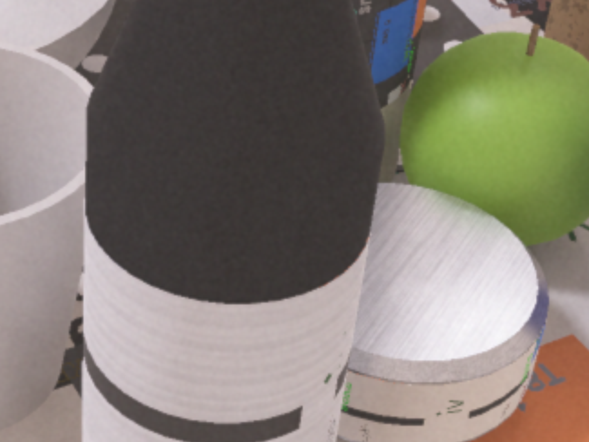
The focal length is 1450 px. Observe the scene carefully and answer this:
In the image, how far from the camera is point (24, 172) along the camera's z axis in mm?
413

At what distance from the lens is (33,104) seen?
0.401 meters

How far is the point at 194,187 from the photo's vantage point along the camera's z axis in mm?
265

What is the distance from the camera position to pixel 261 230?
27.0cm

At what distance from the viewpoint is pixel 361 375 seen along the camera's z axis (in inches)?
15.34

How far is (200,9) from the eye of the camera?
0.255m

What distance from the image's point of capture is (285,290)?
282mm

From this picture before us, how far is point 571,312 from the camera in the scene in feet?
1.520
